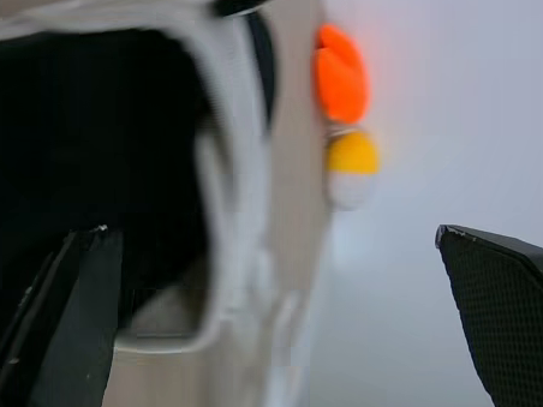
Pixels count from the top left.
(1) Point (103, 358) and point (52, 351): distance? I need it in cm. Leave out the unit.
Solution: 2.8
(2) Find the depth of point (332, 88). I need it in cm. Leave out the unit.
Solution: 55.4
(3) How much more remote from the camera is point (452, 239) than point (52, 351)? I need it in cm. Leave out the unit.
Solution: 4.1
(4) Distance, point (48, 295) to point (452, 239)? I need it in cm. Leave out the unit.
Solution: 7.9
